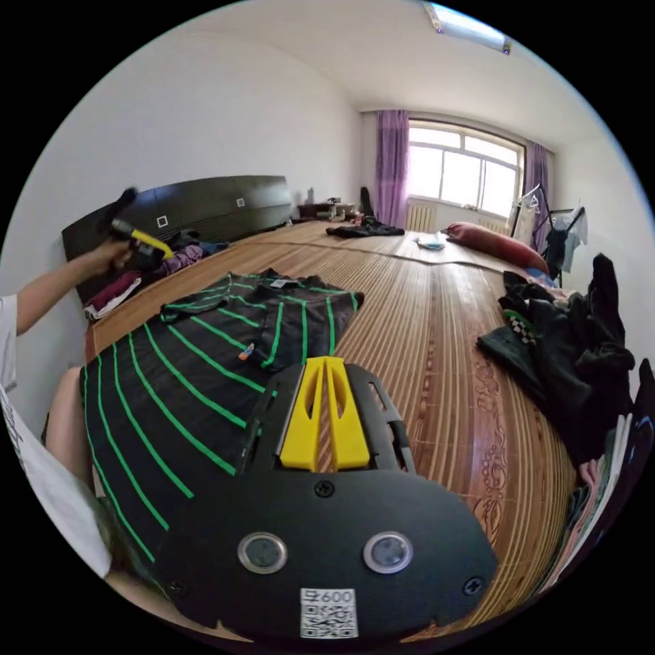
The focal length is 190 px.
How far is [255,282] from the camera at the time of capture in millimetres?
744

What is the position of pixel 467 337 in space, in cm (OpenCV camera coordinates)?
(35.5, 0.7, 40.4)

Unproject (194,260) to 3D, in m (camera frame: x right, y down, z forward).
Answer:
(-0.943, -0.533, 1.151)

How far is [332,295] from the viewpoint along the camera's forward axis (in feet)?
2.058

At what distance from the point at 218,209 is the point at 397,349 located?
2233mm

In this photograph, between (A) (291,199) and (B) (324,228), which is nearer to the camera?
(B) (324,228)

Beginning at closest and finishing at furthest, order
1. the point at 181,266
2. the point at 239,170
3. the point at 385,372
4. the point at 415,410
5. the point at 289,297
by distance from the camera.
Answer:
the point at 415,410 → the point at 385,372 → the point at 289,297 → the point at 181,266 → the point at 239,170

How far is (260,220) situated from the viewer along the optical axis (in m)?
2.119

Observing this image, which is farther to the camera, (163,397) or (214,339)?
(214,339)

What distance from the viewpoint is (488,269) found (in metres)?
0.758

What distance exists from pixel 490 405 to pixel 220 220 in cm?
241.7

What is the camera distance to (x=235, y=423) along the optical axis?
299 millimetres

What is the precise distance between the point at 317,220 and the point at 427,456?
2937mm

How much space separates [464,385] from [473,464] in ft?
0.512

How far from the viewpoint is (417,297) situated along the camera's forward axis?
2.043 ft

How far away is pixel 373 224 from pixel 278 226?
4.523 ft

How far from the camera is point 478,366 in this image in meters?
0.325

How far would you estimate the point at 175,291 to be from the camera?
2.548 feet

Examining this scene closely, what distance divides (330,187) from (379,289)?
3761 mm

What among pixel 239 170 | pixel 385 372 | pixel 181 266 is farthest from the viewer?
pixel 239 170

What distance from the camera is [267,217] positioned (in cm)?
220.7

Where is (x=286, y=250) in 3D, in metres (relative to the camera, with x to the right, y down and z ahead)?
(-0.240, -0.528, 1.124)

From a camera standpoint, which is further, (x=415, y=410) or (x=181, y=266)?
(x=181, y=266)
